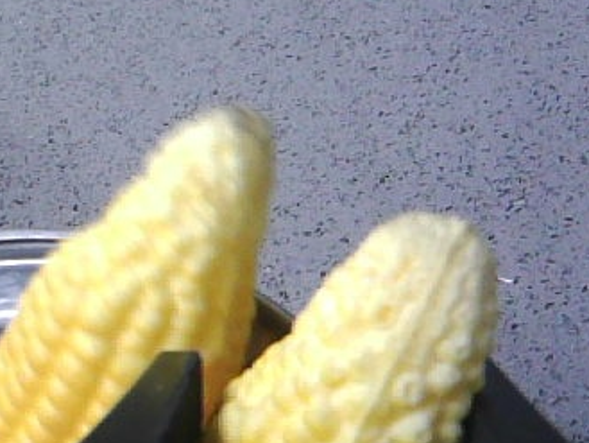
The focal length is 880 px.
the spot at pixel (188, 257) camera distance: 0.131 meters
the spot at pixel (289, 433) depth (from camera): 0.100 meters
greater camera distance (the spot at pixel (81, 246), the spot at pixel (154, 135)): The spot at pixel (154, 135)
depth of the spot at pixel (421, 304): 0.100 meters
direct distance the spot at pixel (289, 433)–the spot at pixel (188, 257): 0.039 meters
